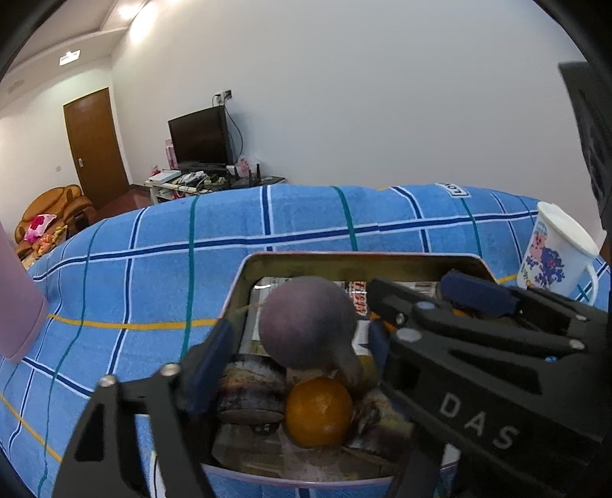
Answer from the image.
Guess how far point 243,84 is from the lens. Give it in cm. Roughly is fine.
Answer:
About 118 centimetres.
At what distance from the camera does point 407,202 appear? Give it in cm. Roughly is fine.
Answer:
About 22 centimetres.
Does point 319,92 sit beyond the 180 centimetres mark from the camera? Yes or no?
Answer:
No.
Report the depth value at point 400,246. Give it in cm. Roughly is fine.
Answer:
About 21 centimetres.
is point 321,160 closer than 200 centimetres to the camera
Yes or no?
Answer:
Yes.
